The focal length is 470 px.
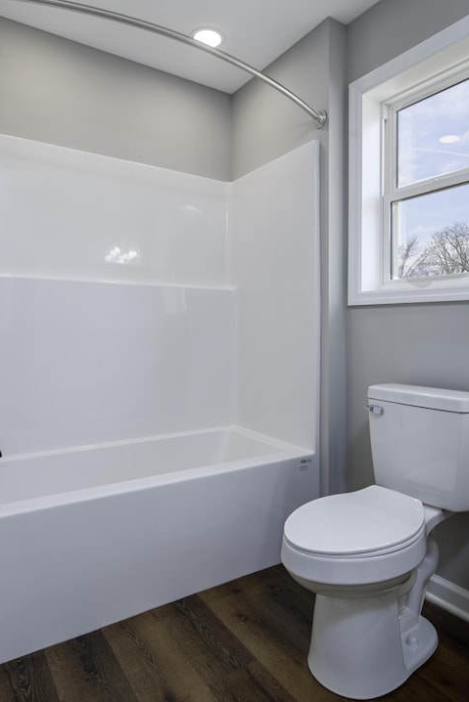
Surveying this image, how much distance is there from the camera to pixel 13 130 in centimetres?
214

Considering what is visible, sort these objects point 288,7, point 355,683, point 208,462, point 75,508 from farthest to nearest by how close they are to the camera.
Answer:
point 208,462, point 288,7, point 75,508, point 355,683

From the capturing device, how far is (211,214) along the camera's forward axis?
273cm

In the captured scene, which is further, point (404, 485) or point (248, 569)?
point (248, 569)

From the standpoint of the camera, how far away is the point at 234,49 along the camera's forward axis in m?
2.30

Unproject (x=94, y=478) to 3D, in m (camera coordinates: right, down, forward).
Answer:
(-0.67, 0.61, 2.31)

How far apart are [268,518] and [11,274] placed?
5.20ft

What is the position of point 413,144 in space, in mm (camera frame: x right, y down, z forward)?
(794, -919, 2004)

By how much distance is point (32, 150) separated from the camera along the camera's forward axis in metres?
2.18

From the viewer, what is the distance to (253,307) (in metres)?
2.60

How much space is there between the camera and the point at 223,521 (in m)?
1.93

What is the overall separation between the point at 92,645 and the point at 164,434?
1085 millimetres

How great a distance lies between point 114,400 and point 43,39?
5.83 ft

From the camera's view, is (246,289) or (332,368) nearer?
(332,368)

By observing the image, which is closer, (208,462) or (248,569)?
(248,569)

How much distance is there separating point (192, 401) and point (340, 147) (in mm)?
1522

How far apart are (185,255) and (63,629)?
1.81 meters

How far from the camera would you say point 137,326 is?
2455 millimetres

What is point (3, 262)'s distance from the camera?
83.7 inches

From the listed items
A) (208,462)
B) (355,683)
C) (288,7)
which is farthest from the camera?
(208,462)

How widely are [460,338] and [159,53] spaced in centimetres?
202

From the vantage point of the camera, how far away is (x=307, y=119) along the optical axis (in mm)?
2194

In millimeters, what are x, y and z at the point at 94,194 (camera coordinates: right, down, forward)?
(-708, -800, 2347)
